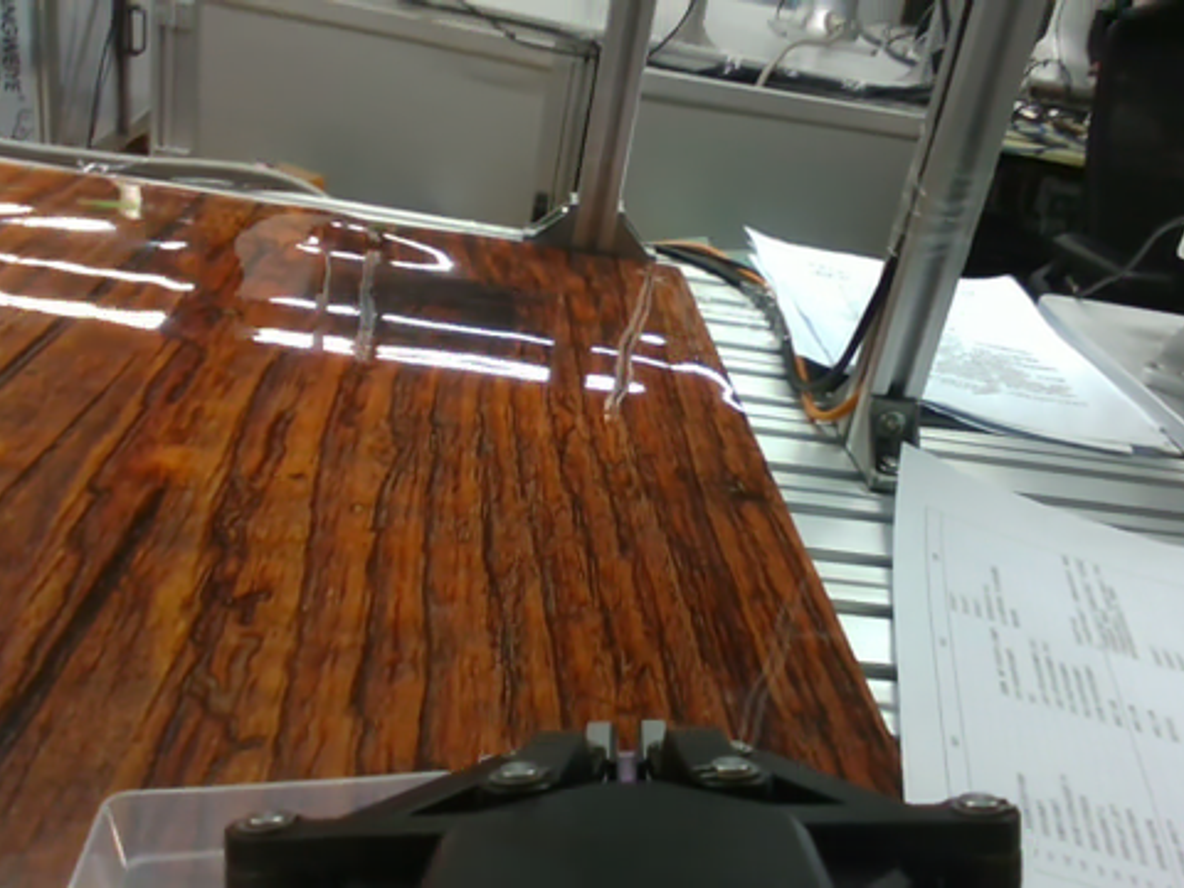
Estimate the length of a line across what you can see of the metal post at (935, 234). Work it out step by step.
Real size ≈ 3.5 cm
Edge pixels: (898, 223), (968, 245)
Size in pixels = √((968 − 898)² + (245 − 223)²) = 73 px
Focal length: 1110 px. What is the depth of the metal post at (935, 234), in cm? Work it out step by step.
Distance = focal length × real size / size in pixels = 1110 × 3.5 / 73 = 53.2 cm
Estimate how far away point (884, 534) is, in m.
0.51
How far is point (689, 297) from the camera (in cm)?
76.0
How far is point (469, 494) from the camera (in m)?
0.47
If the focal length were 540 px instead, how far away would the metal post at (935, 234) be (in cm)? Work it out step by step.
Distance = focal length × real size / size in pixels = 540 × 3.5 / 73 = 25.9 cm
